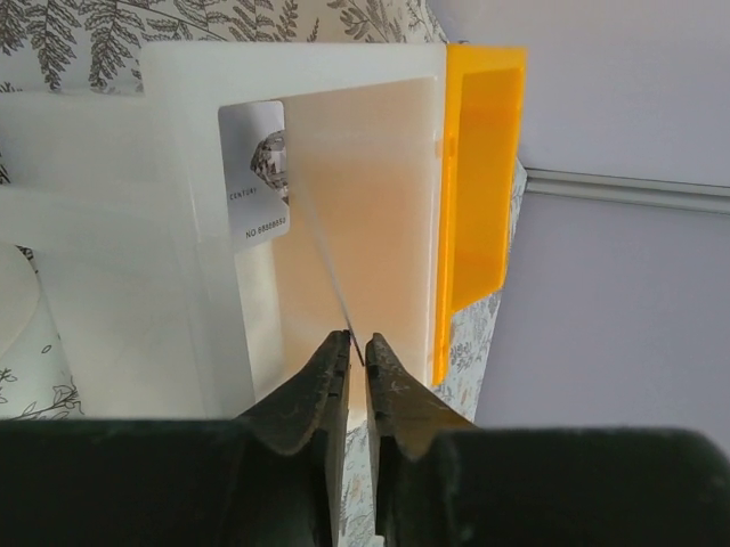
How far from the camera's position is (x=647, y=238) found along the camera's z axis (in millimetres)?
642

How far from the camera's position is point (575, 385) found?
66.2cm

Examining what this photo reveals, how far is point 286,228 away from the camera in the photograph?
0.209 m

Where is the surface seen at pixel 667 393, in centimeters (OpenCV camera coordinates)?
(38.2, 15.2, 61.4)

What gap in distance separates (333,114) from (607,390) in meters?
0.606

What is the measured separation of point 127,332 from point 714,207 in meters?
0.695

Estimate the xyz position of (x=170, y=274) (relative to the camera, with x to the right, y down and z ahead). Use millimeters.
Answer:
(-38, 0, 95)

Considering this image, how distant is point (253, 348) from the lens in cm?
22.4

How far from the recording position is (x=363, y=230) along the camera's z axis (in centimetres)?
19.7

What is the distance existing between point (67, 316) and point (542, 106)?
455mm

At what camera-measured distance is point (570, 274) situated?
26.79 inches

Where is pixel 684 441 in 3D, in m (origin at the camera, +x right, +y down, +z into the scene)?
(0.022, 0.012, 0.033)

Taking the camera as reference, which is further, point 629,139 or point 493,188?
point 629,139

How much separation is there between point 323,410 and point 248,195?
116 mm

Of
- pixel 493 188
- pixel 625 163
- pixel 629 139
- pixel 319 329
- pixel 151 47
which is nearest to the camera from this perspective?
pixel 151 47

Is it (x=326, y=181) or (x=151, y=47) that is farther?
(x=326, y=181)

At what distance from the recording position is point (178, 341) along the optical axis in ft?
0.335

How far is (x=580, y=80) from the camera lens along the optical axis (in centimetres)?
39.6

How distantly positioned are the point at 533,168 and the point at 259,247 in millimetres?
568

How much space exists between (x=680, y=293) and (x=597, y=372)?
143mm

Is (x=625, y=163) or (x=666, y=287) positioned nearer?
(x=625, y=163)

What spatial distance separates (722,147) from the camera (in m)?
0.471

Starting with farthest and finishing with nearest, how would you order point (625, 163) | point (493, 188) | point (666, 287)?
point (666, 287) → point (625, 163) → point (493, 188)
